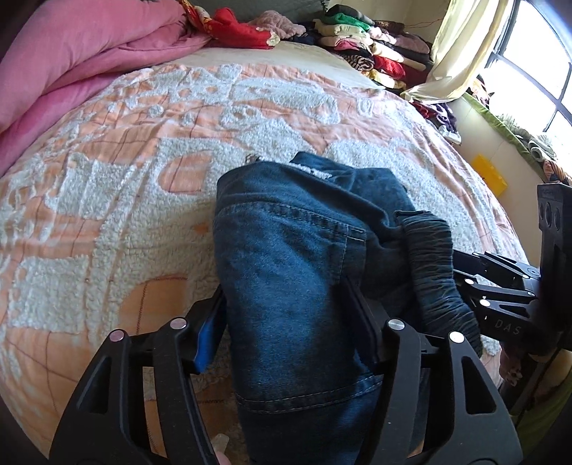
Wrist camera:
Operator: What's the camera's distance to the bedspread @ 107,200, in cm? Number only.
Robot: 14.1
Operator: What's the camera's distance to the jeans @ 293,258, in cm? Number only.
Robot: 10.4
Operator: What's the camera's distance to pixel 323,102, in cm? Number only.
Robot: 33.0
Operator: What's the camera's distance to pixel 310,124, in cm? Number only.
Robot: 27.5
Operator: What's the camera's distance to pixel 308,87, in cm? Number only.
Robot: 39.6
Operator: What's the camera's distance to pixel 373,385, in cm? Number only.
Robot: 7.9
